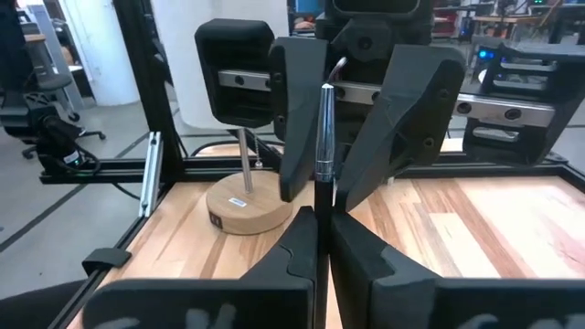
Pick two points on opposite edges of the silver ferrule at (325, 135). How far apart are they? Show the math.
Real size ~ 3.2 cm
Edges: (323, 181), (328, 84)
Size in pixels = sqrt((328 - 323)**2 + (181 - 84)**2) = 97 px
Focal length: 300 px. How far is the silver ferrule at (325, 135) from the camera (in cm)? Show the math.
Distance = focal length * real size / size in pixels = 300 * 3.2 / 97 = 9.9 cm
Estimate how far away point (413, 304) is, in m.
0.043
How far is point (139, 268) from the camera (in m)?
0.391
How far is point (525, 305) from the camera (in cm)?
3.6
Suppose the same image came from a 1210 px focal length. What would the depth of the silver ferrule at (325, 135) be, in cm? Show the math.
Distance = focal length * real size / size in pixels = 1210 * 3.2 / 97 = 39.9 cm
